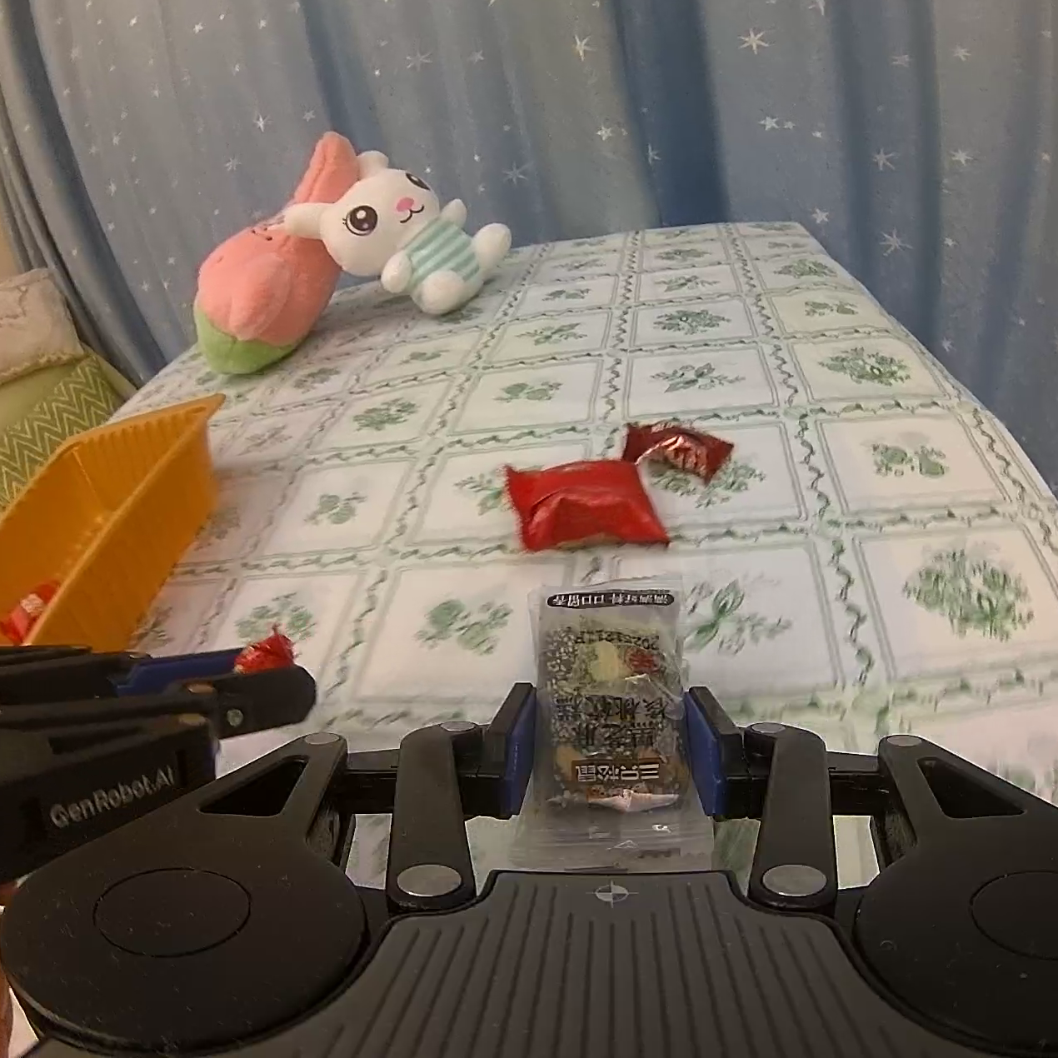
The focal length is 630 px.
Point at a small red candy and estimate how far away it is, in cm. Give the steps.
Pixel: (581, 503)
Opposite edges: (514, 508), (650, 500)
Size in the image = sqrt((650 - 514)^2 + (508 - 500)^2) = 136 px
Actual size ≈ 5.6 cm
Depth = focal length * actual size / size in the image = 630 * 5.6 / 136 = 25.9 cm
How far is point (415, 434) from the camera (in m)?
0.355
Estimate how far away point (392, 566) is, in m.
0.278
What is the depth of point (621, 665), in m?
0.143
